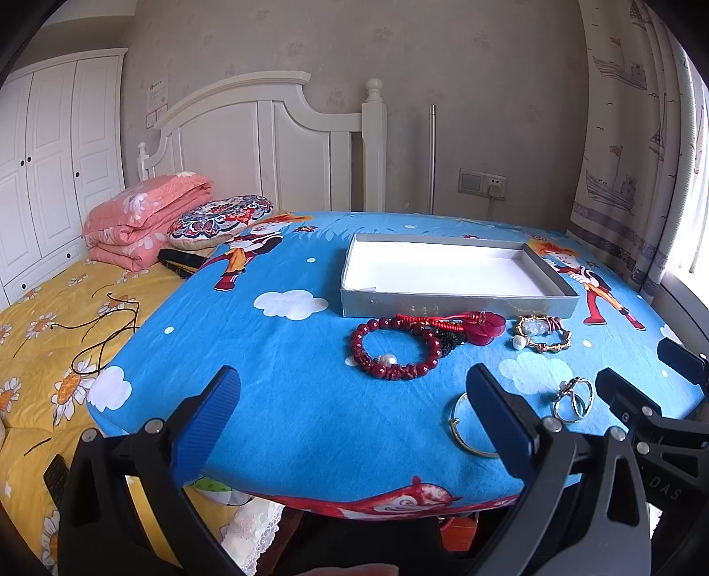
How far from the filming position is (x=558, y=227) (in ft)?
2.601

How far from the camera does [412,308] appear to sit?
0.275 meters

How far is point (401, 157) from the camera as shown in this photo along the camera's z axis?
2.914ft

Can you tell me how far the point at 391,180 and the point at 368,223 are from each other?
0.479 m

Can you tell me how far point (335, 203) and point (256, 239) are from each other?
58.3 centimetres

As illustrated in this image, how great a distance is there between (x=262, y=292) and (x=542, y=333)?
33.7 centimetres

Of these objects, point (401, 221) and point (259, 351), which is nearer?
point (259, 351)

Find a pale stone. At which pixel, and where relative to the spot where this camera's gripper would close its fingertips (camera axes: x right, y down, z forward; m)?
(532, 327), offset (0.192, 0.004, 0.115)

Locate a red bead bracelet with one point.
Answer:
(395, 350)

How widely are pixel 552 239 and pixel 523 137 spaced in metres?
0.446

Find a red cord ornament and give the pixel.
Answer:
[483, 326]

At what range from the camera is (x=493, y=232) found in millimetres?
539

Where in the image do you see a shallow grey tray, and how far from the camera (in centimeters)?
(457, 306), 26.9 centimeters

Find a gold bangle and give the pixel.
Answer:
(465, 430)

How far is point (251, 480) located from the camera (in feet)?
0.454

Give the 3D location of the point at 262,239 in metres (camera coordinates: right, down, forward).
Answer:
(-0.171, -0.100, 0.491)

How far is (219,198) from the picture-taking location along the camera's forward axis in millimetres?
1161

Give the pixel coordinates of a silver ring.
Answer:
(574, 401)

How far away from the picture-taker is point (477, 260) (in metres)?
0.397

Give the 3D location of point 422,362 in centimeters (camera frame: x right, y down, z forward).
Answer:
(5.9, 6.0, 22.1)

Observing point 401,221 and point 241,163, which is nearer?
point 401,221

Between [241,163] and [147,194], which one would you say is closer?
[147,194]

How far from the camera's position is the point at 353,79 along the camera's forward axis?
785 mm
